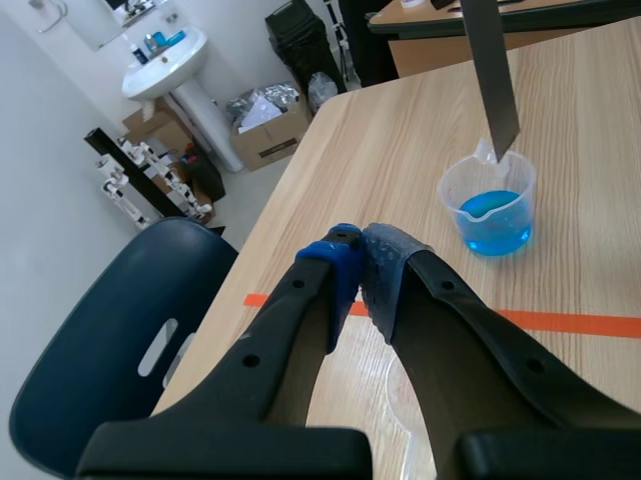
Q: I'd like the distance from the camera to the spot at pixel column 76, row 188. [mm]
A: 1814
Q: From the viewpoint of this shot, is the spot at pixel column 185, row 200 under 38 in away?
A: No.
